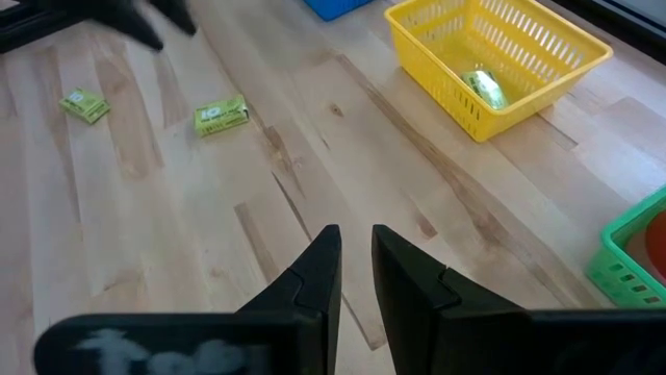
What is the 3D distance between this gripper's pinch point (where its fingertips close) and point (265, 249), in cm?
17.6

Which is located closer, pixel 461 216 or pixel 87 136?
pixel 461 216

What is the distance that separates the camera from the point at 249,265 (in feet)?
0.871

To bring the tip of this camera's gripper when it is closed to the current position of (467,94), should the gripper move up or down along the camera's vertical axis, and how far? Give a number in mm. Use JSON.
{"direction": "up", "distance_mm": 89}

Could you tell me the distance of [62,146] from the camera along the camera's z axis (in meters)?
0.360

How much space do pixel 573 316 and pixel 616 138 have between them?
32.6 centimetres

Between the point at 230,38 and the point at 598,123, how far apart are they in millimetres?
399

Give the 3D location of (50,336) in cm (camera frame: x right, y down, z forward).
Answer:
(-2.9, 1.5, 3.4)

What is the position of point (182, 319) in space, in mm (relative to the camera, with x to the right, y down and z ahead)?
(-15, 14, 35)

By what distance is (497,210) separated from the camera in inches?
10.27

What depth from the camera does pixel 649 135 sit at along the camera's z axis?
0.904 feet

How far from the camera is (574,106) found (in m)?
0.300

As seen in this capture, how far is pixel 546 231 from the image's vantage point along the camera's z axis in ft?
0.813

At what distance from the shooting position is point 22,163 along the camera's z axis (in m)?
0.355

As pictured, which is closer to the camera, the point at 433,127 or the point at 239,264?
the point at 239,264

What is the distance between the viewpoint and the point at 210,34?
425 millimetres

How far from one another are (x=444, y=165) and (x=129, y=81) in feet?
1.217

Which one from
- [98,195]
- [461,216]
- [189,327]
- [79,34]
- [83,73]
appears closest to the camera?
[189,327]

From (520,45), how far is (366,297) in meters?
0.270

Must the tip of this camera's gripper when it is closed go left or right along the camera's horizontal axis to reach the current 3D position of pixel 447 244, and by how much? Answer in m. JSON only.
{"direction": "right", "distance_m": 0.077}

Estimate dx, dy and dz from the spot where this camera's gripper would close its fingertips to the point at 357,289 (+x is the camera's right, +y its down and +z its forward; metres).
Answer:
(0.008, 0.055, 0.136)

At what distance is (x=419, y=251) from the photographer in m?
0.087

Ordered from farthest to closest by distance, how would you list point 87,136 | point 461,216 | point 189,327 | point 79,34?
point 79,34, point 87,136, point 461,216, point 189,327

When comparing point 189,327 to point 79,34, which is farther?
point 79,34

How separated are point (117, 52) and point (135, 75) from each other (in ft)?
0.210

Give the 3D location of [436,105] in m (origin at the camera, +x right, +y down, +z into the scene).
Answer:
(0.100, -0.077, 0.320)

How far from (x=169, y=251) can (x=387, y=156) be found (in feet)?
0.664
